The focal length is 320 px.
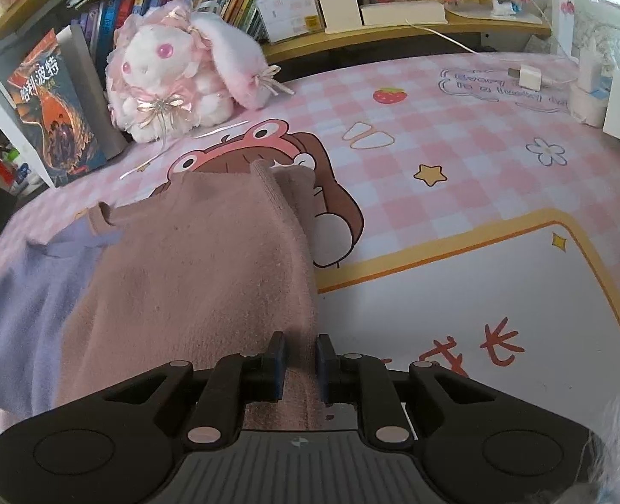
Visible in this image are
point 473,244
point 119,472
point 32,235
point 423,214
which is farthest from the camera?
point 32,235

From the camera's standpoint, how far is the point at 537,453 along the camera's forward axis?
4.1 cm

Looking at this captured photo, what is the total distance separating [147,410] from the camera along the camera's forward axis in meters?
0.058

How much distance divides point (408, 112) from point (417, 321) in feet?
0.704

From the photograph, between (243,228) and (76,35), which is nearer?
(243,228)

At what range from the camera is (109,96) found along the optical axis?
0.336m

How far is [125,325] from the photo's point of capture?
17.3 centimetres

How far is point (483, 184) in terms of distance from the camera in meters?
0.211

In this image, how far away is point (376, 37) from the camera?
1.184 feet

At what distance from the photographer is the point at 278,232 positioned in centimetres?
17.9

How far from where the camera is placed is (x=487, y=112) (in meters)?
0.262

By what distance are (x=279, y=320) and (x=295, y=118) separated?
24.0 centimetres

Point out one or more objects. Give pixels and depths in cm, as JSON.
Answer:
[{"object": "pink gingham desk mat", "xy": [458, 151], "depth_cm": 23.6}, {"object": "dusty-pink sweater", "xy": [205, 271], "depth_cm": 18.0}]

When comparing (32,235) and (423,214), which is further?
(32,235)

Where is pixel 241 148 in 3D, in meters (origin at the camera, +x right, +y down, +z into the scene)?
(-0.068, -0.104, 0.307)

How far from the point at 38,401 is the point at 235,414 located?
8.48 inches

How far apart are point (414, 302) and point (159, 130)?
0.352m

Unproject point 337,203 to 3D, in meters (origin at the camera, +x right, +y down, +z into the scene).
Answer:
(0.020, -0.035, 0.230)
